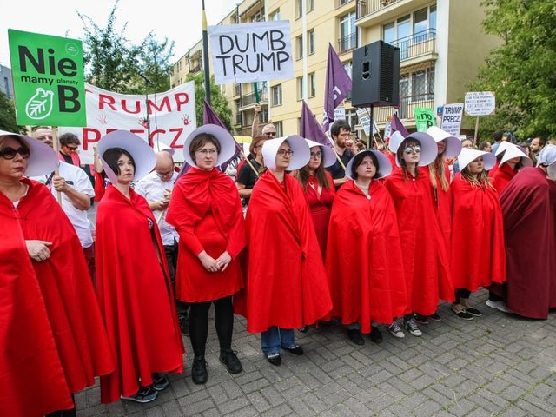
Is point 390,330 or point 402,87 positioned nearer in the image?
point 390,330

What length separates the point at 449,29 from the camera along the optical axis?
18.5 meters

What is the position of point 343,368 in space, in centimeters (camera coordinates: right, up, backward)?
(62, -150, -346)

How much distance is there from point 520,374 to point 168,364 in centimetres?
308

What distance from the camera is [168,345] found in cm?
301

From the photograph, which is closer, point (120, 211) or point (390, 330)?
point (120, 211)

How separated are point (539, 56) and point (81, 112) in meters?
14.1

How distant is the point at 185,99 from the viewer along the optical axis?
6.55m

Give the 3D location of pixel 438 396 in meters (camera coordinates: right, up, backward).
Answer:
(1.31, -1.54, -3.01)

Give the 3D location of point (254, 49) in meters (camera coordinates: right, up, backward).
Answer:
(-0.36, 2.39, -5.62)

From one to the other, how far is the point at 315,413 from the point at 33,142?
2810mm

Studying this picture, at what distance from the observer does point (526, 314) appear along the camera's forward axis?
171 inches

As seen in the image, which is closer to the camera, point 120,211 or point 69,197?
point 120,211

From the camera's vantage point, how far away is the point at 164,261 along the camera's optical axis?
3.12 m

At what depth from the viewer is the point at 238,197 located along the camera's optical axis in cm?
337

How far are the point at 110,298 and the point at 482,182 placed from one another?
167 inches

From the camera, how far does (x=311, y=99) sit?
87.6ft

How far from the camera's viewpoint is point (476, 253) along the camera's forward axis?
4329 mm

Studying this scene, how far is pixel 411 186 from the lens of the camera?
158 inches

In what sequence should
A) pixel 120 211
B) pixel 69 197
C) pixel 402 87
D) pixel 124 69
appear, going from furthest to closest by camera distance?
pixel 402 87
pixel 124 69
pixel 69 197
pixel 120 211

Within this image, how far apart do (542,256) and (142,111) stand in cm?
647

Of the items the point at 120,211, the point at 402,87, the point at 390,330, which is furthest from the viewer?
the point at 402,87

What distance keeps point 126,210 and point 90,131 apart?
13.8 feet
